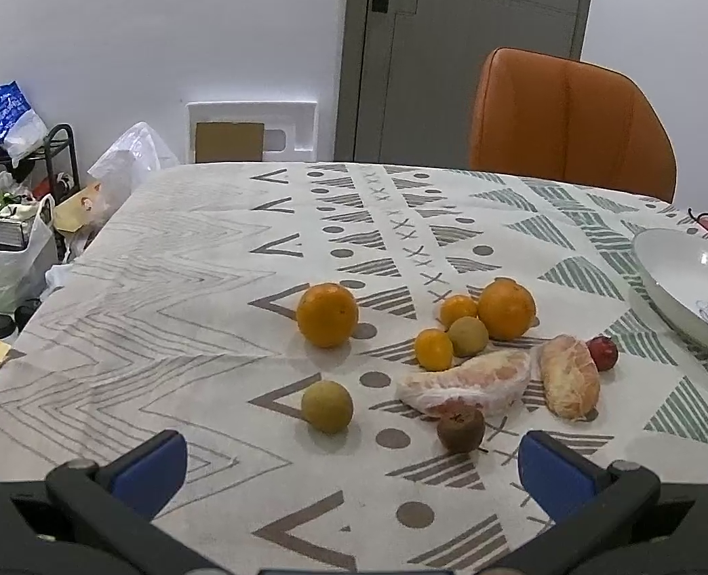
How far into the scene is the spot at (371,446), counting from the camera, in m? 0.252 metres
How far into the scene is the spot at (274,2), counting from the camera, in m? 1.515 metres
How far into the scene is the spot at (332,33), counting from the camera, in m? 1.596 metres
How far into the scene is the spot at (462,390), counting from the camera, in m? 0.273 metres
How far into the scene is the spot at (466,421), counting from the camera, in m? 0.251 metres
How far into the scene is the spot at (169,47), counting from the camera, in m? 1.555 metres
